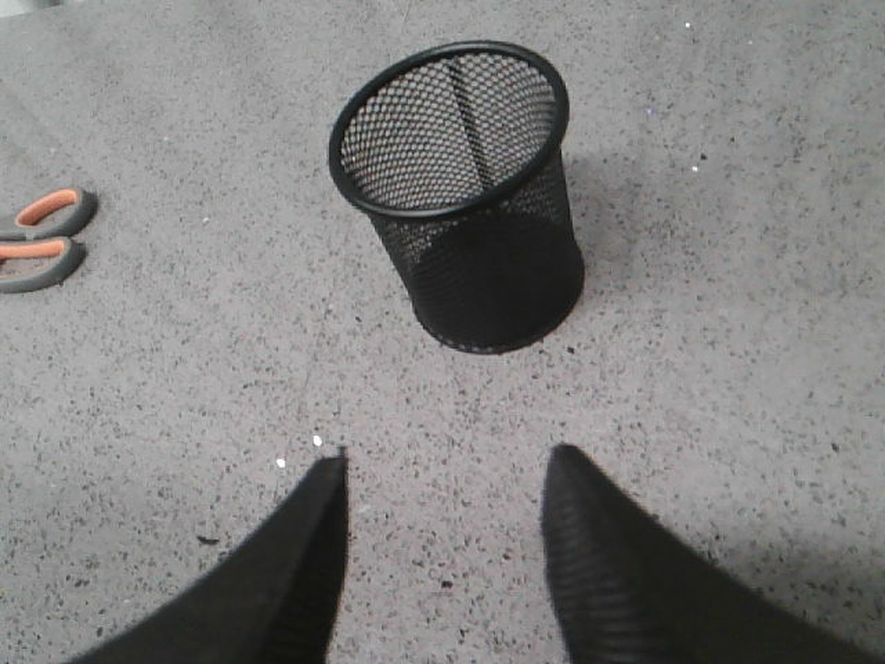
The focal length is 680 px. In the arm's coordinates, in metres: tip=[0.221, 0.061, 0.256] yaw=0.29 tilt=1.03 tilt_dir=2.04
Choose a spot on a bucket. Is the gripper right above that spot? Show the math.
Bucket: at (470, 208)
Where the gripper would land: (572, 656)
Error right in the picture ~ -0.002 m
Error up in the picture ~ 0.114 m
Picture right, in the arm's axes = (cos(yaw), sin(yaw)) = (cos(0.29), sin(0.29)) = (0.958, 0.286)
Picture up, in the arm's axes = (-sin(yaw), cos(yaw)) = (-0.286, 0.958)
Move = error right * picture right + error up * picture up = -0.002 * (0.958, 0.286) + 0.114 * (-0.286, 0.958) = (-0.035, 0.109) m
Goal = tip + move = (0.221, 0.061) + (-0.035, 0.109) = (0.186, 0.170) m
Length of the move = sqrt((-0.035)**2 + 0.109**2) = 0.114 m
Lined up (within 0.02 m)? 0.114 >= 0.02, so no
